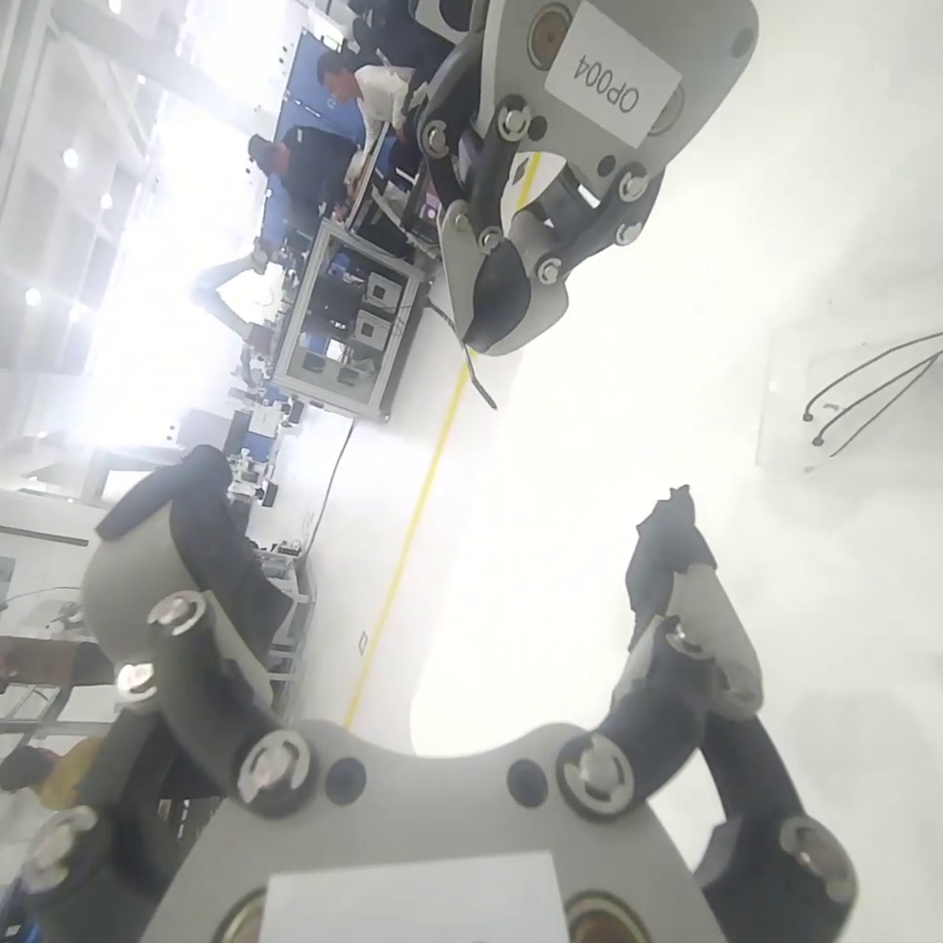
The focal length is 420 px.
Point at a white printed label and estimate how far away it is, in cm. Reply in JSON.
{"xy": [604, 75], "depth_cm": 11.3}
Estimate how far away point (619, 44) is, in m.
0.109
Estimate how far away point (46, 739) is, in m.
3.409
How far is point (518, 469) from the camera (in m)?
0.547
